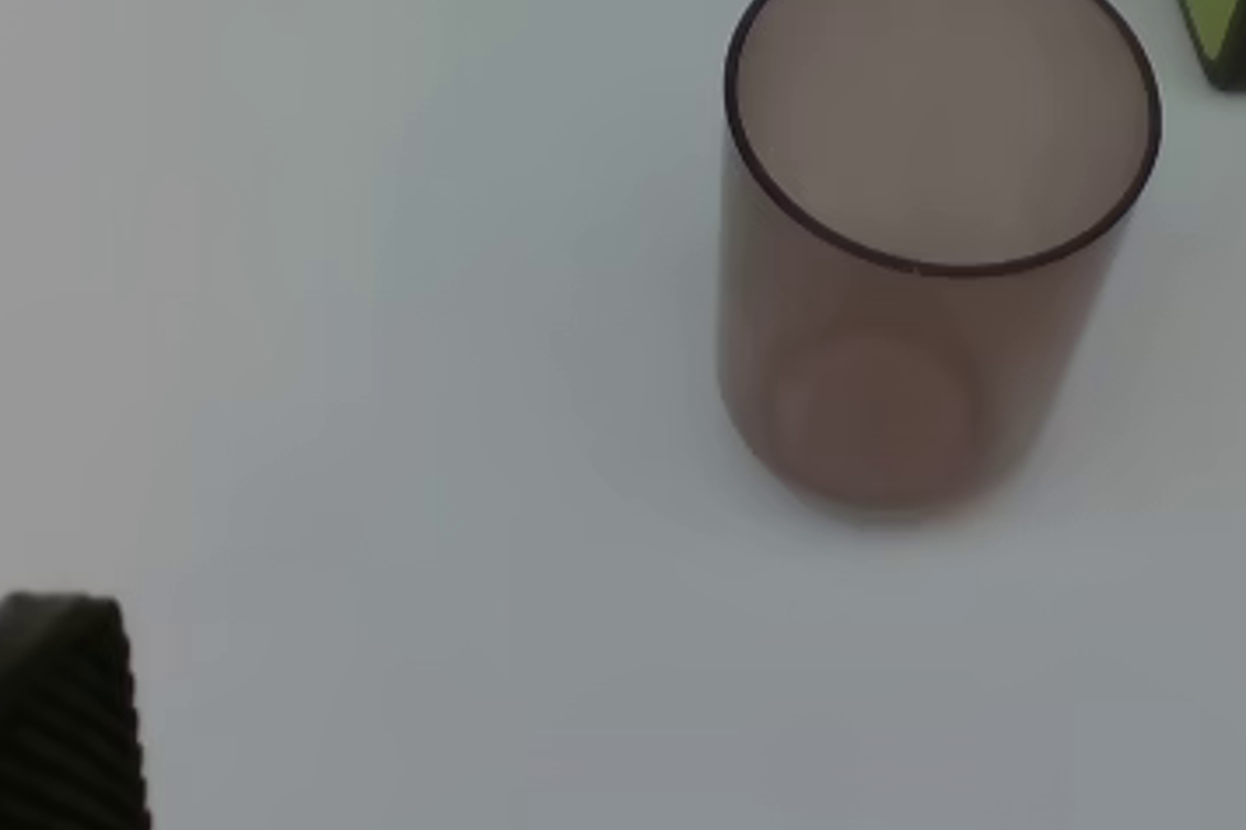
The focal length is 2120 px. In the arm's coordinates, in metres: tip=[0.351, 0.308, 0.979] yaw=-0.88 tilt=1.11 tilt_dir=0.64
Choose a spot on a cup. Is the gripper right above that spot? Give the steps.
Cup: at (936, 208)
Spot straight below the gripper: below the image
Offset right in the image ≈ 0.051 m
Offset up in the image ≈ 0.192 m
Image right, in the arm's axes = (cos(yaw), sin(yaw)) = (cos(-0.88), sin(-0.88)) = (0.637, -0.771)
Image up, in the arm's axes = (-sin(yaw), cos(yaw)) = (0.771, 0.637)
Move = offset right * image right + offset up * image up = 0.051 * (0.637, -0.771) + 0.192 * (0.771, 0.637) = (0.181, 0.083) m
Goal = tip + move = (0.351, 0.308) + (0.181, 0.083) = (0.532, 0.391) m
Length of the move = sqrt(0.181^2 + 0.083^2) = 0.199 m
Lined up (within 0.02 m)? 0.199 >= 0.02, so no
